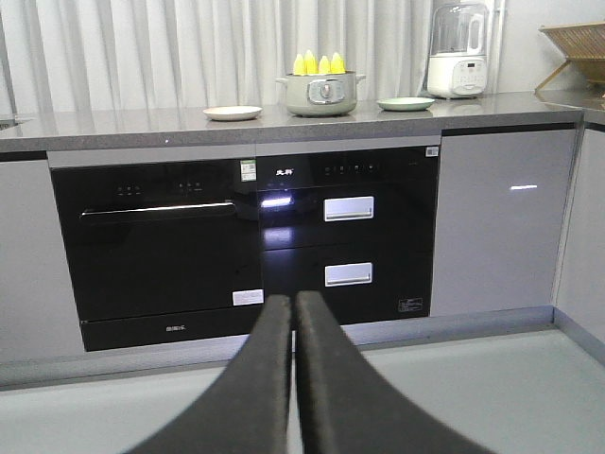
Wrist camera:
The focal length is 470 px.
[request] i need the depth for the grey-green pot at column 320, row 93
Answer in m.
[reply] Somewhere near 1.481 metres.
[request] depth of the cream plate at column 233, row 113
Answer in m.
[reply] I'd estimate 1.610 metres.
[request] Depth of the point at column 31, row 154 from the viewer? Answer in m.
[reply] Close to 1.330 metres.
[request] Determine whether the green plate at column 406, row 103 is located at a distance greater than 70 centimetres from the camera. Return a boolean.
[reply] True
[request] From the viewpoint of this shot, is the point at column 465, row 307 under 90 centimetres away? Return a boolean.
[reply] False
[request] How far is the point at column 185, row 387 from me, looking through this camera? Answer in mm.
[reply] Roughly 1547 millimetres.
